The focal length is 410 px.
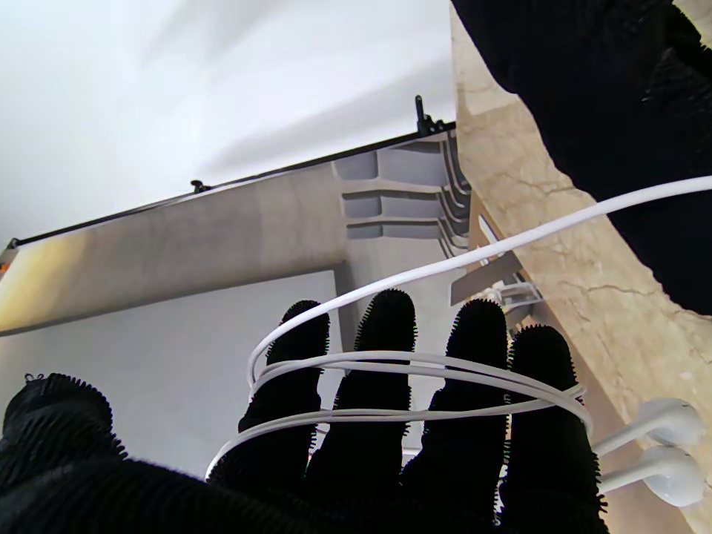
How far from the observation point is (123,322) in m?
0.758

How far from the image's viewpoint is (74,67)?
1.346 m

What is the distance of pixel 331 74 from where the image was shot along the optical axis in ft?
4.738

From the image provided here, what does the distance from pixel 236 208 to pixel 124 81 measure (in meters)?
0.841

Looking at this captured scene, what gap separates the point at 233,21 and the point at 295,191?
2.479 ft

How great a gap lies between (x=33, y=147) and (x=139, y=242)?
1014 mm

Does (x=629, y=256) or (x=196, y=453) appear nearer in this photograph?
(x=629, y=256)

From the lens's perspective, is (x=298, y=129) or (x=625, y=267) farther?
(x=298, y=129)

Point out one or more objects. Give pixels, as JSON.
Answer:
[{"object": "white wired earphone cable", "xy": [414, 368]}]

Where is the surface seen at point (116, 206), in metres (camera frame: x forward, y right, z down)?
(1.722, -1.034, -0.260)

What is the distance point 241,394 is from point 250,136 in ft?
3.963

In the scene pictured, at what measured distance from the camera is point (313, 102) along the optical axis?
4.920 feet

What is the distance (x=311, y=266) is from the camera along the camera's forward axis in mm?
801

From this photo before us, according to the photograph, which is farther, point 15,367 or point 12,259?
point 12,259

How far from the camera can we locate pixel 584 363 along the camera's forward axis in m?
0.504

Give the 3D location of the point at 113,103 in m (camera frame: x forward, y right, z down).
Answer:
(1.438, -0.868, -0.585)

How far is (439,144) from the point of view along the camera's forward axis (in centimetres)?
91.3

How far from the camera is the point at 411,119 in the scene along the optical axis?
1.546 meters
